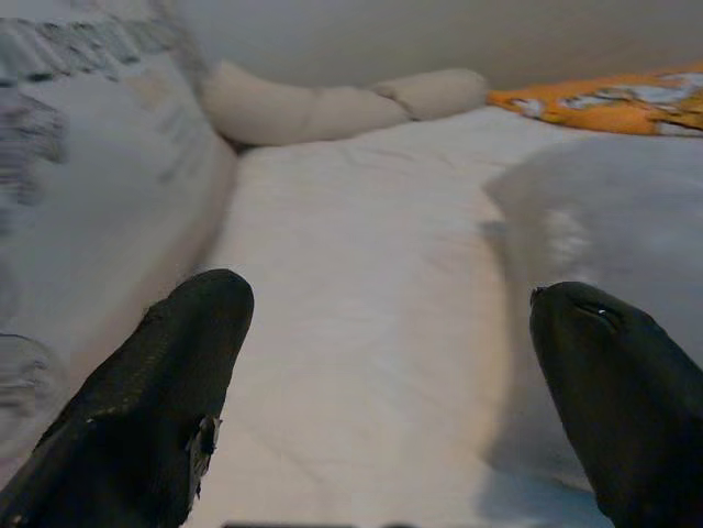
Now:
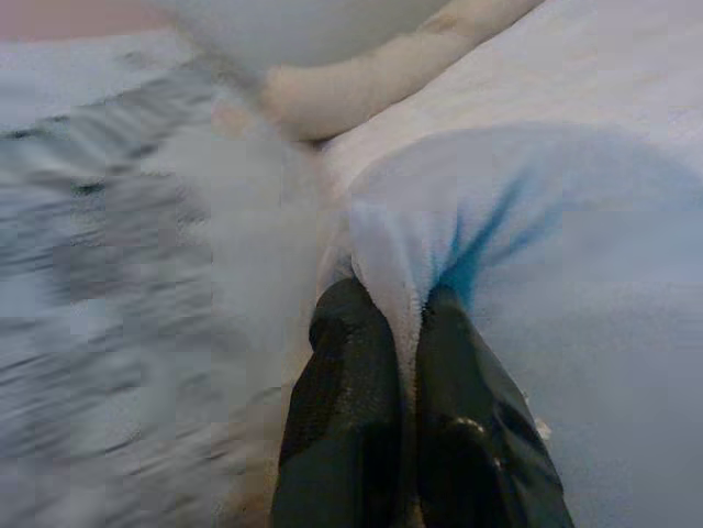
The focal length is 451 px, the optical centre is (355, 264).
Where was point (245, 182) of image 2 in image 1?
[132, 146]
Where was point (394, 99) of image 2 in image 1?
[324, 136]
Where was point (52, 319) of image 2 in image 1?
out of view
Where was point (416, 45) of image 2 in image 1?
[359, 100]
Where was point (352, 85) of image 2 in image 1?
[290, 109]
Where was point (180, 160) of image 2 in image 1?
[72, 101]
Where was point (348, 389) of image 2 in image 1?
on the gripper
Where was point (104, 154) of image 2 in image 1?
out of view
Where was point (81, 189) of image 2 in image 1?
out of view
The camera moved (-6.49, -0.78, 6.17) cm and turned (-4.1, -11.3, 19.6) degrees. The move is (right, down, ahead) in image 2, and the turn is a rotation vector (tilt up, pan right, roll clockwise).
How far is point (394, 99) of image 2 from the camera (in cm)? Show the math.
Match in image 1: (324, 136)
Lens distortion: small
Corrected for the turn = (324, 136) rotated by (4.1, 11.3, -19.6) degrees = (364, 105)
Parallax in x = 364 - 394 = -30 px
Pixels from centre = 364 - 355 = 9 px
Depth = (focal length × move right - pixels from centre × move ahead) / parallax = (451 × (-6.49) - 9 × 6.17) / (-30) = (-2926.99 - 55.53) / (-30) = -2982.52 / (-30) = 99.4 cm
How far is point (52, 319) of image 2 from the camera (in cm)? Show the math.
Match in image 1: out of view, so can't triangulate
Depth by eye ≈ 20.2 cm
